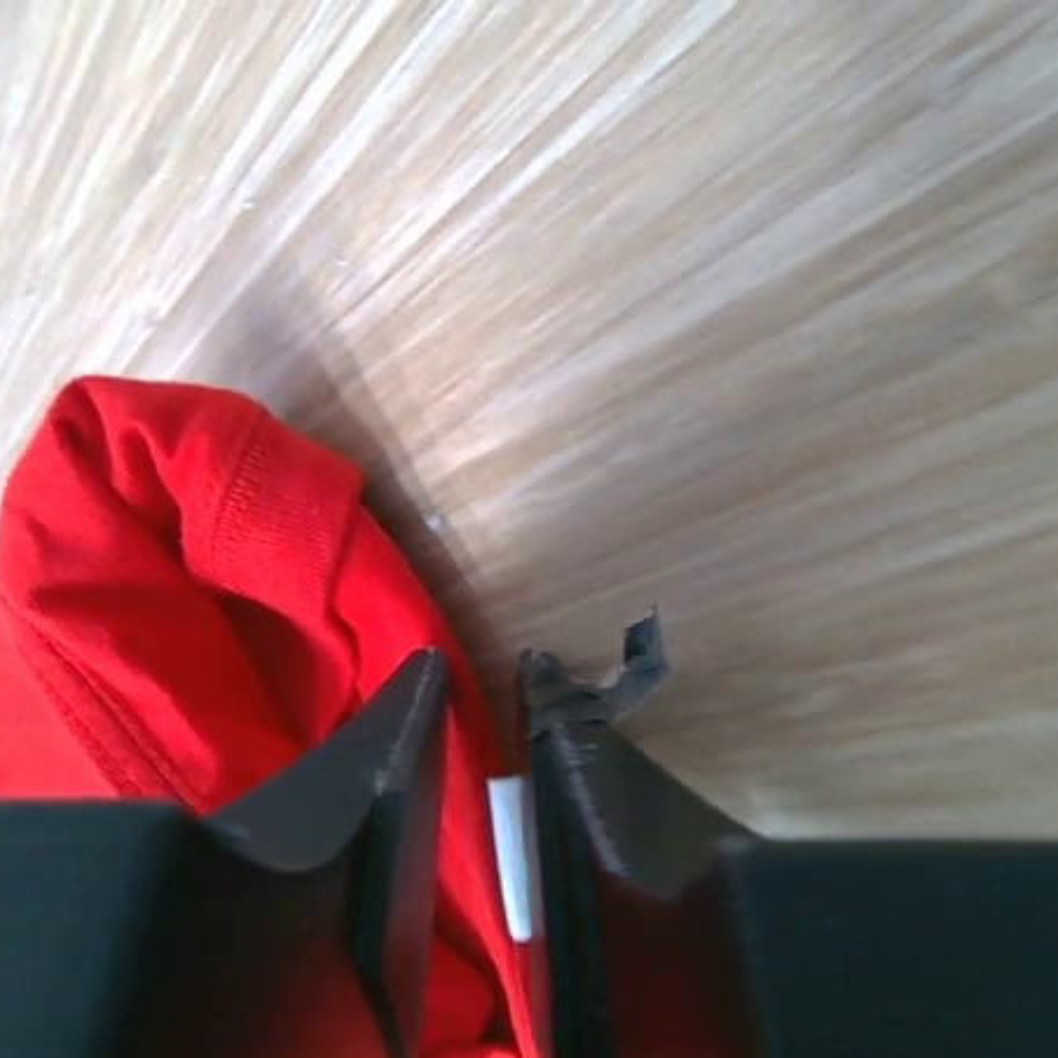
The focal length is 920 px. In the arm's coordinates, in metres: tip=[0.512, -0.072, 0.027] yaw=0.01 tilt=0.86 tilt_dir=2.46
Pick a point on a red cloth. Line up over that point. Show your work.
Red cloth: at (200, 607)
Going straight down, the gripper lands at: (516, 653)
Error right in the image: about -0.054 m
Error up in the image: about 0.002 m
Image right, in the arm's axes = (cos(yaw), sin(yaw)) = (cos(0.01), sin(0.01)) = (1.000, 0.010)
Image up, in the arm's axes = (-sin(yaw), cos(yaw)) = (-0.010, 1.000)
Move = error right * image right + error up * image up = -0.054 * (1.000, 0.010) + 0.002 * (-0.010, 1.000) = (-0.054, 0.001) m
Goal = tip + move = (0.512, -0.072) + (-0.054, 0.001) = (0.458, -0.071) m
Length of the move = sqrt((-0.054)^2 + 0.001^2) = 0.054 m
Already lined up (within 0.02 m)? 0.054 >= 0.02, so no
